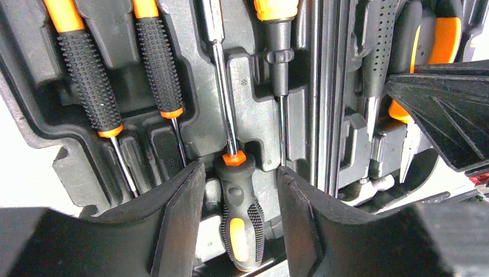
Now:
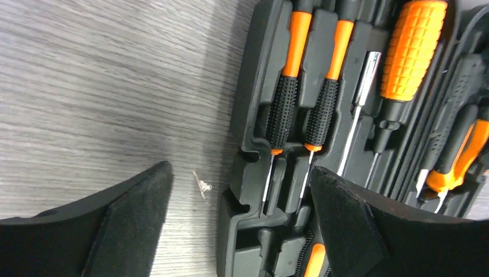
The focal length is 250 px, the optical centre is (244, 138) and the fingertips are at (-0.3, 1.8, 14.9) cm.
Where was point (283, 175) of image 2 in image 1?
[138, 156]
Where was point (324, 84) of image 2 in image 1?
[136, 28]
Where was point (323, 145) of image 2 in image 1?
[185, 107]
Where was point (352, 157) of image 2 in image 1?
[239, 110]
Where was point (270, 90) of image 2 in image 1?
[43, 59]
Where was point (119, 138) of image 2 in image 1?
out of view
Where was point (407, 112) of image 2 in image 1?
[303, 32]
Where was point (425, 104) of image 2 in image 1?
[323, 14]
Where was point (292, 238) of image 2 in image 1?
[205, 217]
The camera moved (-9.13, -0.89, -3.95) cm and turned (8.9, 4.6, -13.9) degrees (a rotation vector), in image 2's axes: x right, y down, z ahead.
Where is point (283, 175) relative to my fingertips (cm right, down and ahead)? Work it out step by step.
Match in image 1: (138, 156)
Lens distortion: small
Corrected for the turn = (138, 156) rotated by (-8.9, -4.6, 13.9) degrees = (106, 167)
Shift in x = 106 - 283 = -177 px
Pixels from centre = 106 - 244 = -138 px
Depth = (focal length * move right - pixels from centre * move ahead) / shift = (250 * (-9.13) - (-138) * (-3.95)) / (-177) = (-2282.5 - 545.1) / (-177) = -2827.6 / (-177) = 16.0 cm
Right of the camera = (x - centre x) * depth / focal length = (283 - 244) * 16.0 / 250 = 2.5 cm
Down from the camera = (y - centre y) * depth / focal length = (175 - 138) * 16.0 / 250 = 2.4 cm
Offset = (right, down, depth) - fingertips = (2.5, 2.4, 16.0) - (-0.3, 1.8, 14.9) = (2.8, 0.6, 1.1) cm
Would closing now pinch that exact spot? maybe
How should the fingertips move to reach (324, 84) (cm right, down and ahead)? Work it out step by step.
Match in image 1: (136, 28)
Lens distortion: small
Corrected for the turn = (136, 28) rotated by (-8.9, -4.6, 13.9) degrees = (144, 45)
Shift in x = 144 - 324 = -180 px
Pixels from centre = 144 - 244 = -100 px
Depth = (focal length * move right - pixels from centre * move ahead) / shift = (250 * (-9.13) - (-100) * (-3.95)) / (-180) = (-2282.5 - 395) / (-180) = -2677.5 / (-180) = 14.9 cm
Right of the camera = (x - centre x) * depth / focal length = (324 - 244) * 14.9 / 250 = 4.8 cm
Down from the camera = (y - centre y) * depth / focal length = (84 - 138) * 14.9 / 250 = -3.2 cm
Offset = (right, down, depth) - fingertips = (4.8, -3.2, 14.9) - (-0.3, 1.8, 14.9) = (5.1, -5.0, 0.0) cm
Would closing now pinch that exact spot? no
